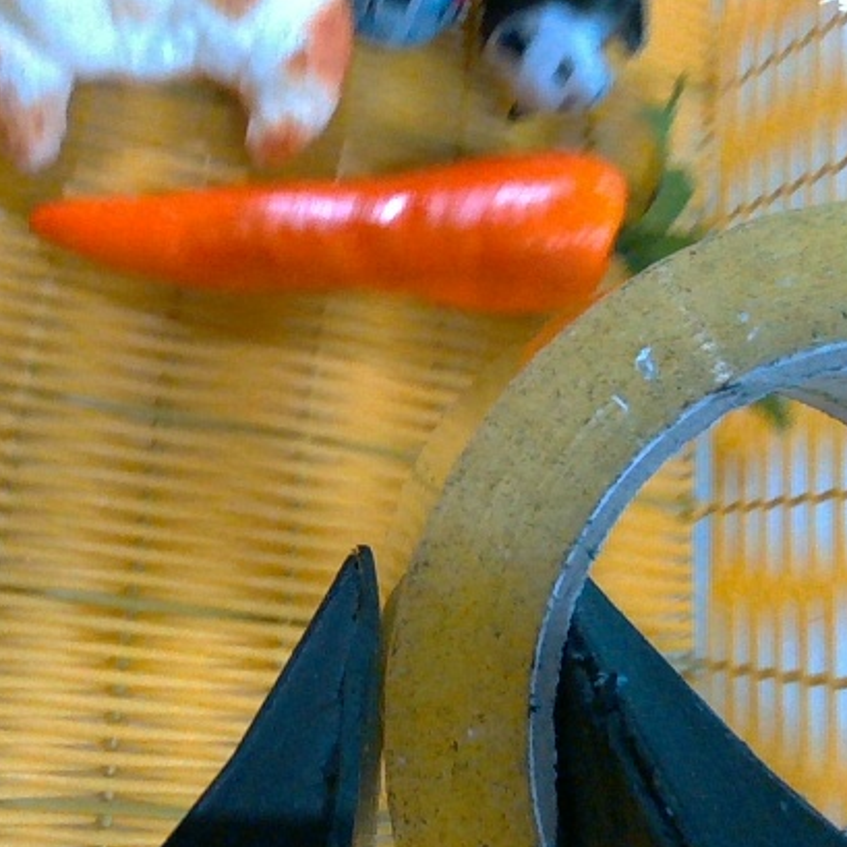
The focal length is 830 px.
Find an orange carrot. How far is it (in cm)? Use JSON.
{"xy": [485, 235], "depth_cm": 19.2}
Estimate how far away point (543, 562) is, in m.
0.08
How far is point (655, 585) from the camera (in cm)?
22.4
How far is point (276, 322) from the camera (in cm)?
21.4
